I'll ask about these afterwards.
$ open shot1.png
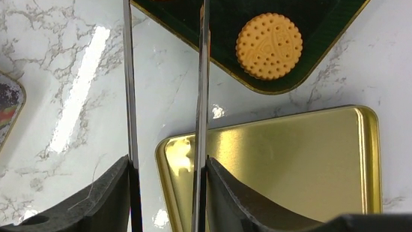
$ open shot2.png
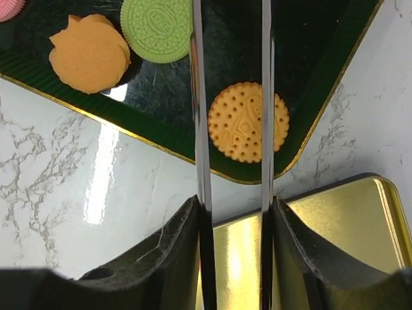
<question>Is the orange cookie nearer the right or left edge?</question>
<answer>left</answer>
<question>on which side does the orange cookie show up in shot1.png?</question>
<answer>right</answer>
